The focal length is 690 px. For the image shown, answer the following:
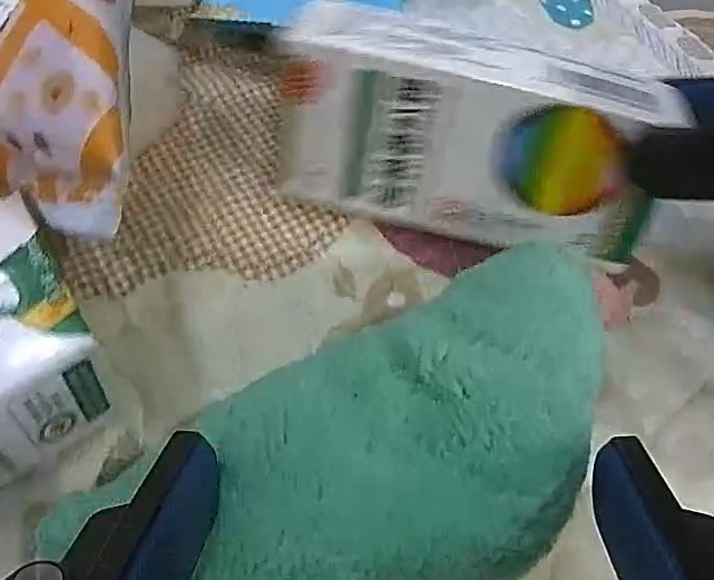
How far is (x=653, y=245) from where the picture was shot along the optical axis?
21.3 centimetres

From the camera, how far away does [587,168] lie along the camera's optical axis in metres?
0.165

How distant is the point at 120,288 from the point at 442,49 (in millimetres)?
102

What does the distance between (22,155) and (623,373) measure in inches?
6.44

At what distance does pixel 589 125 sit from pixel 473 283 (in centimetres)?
5.5

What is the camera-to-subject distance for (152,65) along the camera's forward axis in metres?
0.188

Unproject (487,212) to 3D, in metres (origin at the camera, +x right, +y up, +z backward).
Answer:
(0.035, 0.021, -0.181)

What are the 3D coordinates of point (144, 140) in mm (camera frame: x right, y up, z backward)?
(-64, 44, -196)

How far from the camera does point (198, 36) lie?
221mm

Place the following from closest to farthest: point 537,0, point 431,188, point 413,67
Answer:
point 413,67 → point 431,188 → point 537,0

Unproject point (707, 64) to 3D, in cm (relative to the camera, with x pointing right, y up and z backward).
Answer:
(16.6, 10.9, -28.6)

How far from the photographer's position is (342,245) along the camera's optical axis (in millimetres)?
192

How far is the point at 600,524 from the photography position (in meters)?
0.109

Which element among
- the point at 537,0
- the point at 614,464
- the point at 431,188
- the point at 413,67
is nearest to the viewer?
the point at 614,464

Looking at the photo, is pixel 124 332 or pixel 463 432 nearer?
pixel 463 432

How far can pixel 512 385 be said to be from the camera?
0.378 feet

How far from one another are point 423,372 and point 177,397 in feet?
0.227

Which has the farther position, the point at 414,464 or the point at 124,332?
the point at 124,332

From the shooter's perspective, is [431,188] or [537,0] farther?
[537,0]

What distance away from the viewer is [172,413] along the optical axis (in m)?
0.157

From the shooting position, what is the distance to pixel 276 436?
0.384 feet

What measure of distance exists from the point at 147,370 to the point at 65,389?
36 millimetres

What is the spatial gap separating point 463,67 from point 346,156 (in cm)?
3.9
